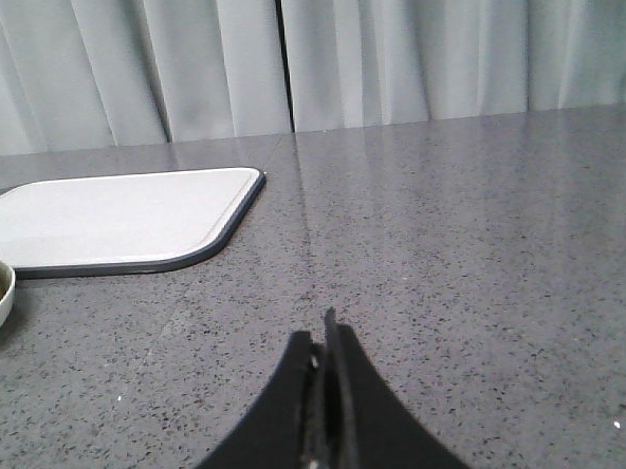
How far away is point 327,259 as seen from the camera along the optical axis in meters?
0.382

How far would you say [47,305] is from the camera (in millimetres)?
363

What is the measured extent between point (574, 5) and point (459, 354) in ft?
1.957

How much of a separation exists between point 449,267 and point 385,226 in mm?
86

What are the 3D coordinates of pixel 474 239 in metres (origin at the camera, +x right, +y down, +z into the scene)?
(0.119, 0.003, 0.387)

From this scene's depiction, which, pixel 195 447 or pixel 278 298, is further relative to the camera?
pixel 278 298

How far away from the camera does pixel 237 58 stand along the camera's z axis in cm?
74.8

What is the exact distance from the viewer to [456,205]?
0.451 meters

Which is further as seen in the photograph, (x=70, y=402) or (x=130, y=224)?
(x=130, y=224)

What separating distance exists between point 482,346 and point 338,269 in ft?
0.397

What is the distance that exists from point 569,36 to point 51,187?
0.681 m

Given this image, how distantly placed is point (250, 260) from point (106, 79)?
521mm

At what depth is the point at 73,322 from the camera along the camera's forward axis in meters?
0.338

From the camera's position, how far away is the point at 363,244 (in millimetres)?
398

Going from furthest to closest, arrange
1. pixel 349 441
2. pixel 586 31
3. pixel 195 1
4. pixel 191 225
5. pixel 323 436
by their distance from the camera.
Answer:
1. pixel 195 1
2. pixel 586 31
3. pixel 191 225
4. pixel 323 436
5. pixel 349 441

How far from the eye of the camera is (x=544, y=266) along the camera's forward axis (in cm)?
33.9

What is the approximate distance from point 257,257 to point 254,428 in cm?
32.4

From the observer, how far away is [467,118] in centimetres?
74.1

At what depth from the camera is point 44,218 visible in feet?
1.689

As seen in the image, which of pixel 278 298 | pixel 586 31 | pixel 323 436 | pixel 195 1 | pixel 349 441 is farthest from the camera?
pixel 195 1

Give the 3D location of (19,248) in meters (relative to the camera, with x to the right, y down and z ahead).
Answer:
(-0.250, 0.012, 0.448)

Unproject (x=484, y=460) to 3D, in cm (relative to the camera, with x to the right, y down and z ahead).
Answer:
(6.8, 8.9, 20.8)

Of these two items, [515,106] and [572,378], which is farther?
[515,106]
